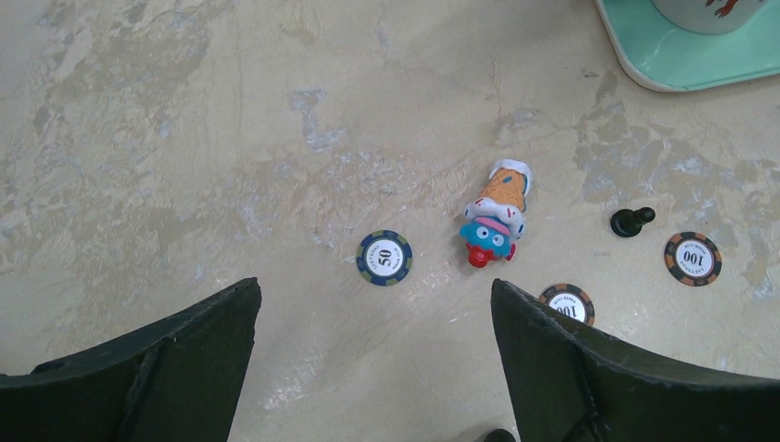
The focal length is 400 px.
On screen, must the green tray at (675, 60) move down or up to reach the blue poker chip?

down

In the photo, is the green tray at (675, 60) right or left of the blue poker chip?

right

